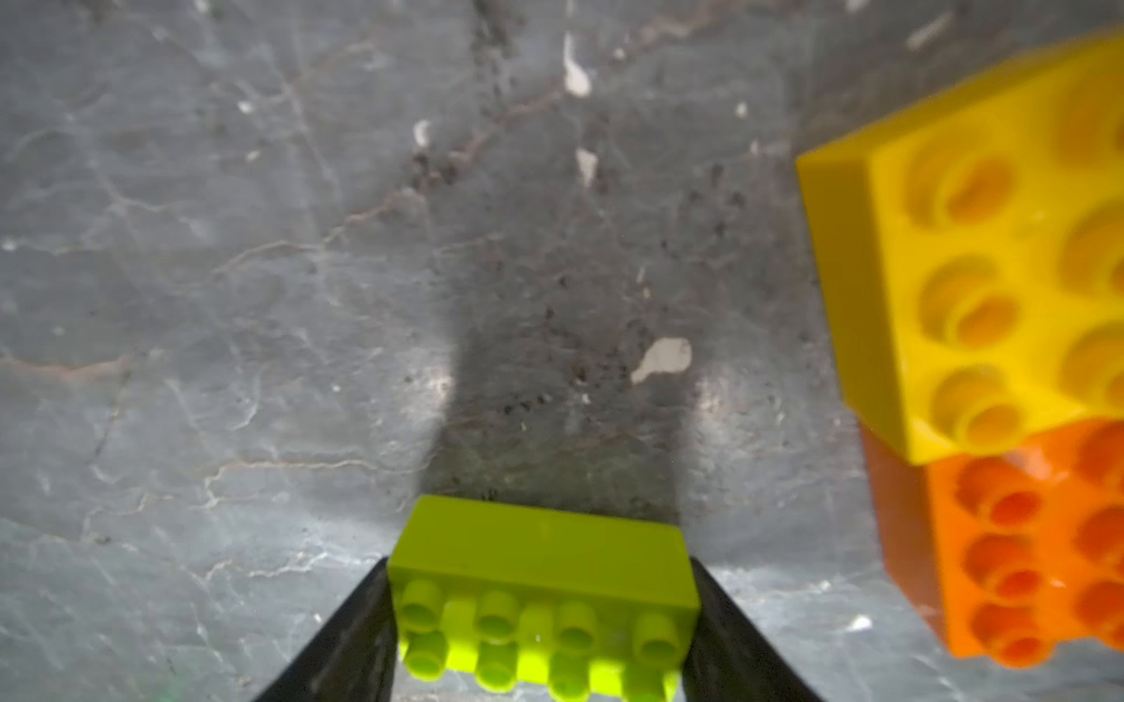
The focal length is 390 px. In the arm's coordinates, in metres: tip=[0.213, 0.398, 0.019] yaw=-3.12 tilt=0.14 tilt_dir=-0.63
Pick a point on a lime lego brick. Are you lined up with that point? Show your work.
Lime lego brick: at (542, 584)
Going straight down, the gripper lands at: (545, 576)
Offset right in the image ≈ 0.000 m
Offset up in the image ≈ 0.011 m (measured parallel to the ground, though from here the point appears below the landing spot)
Image right, in the arm's axes = (cos(yaw), sin(yaw)) = (cos(-3.12), sin(-3.12)) = (-1.000, -0.022)
Image up, in the arm's axes = (-sin(yaw), cos(yaw)) = (0.022, -1.000)
Move = offset right · image right + offset up · image up = 0.000 · (-1.000, -0.022) + 0.011 · (0.022, -1.000) = (0.000, -0.011) m
New position = tip + move = (0.213, 0.398) + (0.000, -0.011) = (0.213, 0.387) m
Length of the move = √(0.000² + (-0.011)²) = 0.011 m
Lined up (within 0.02 m)? 0.011 < 0.02, so yes
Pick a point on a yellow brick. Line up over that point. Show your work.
Yellow brick: at (973, 254)
Going straight down, the gripper lands at: (545, 576)
Offset right in the image ≈ 0.058 m
Offset up in the image ≈ 0.074 m
Image right, in the arm's axes = (cos(yaw), sin(yaw)) = (cos(-3.12), sin(-3.12)) = (-1.000, -0.022)
Image up, in the arm's axes = (-sin(yaw), cos(yaw)) = (0.022, -1.000)
Move = offset right · image right + offset up · image up = 0.058 · (-1.000, -0.022) + 0.074 · (0.022, -1.000) = (-0.056, -0.075) m
New position = tip + move = (0.213, 0.398) + (-0.056, -0.075) = (0.157, 0.323) m
Length of the move = √((-0.056)² + (-0.075)²) = 0.094 m
Lined up before moving (within 0.02 m)? 0.094 ≥ 0.02, so no
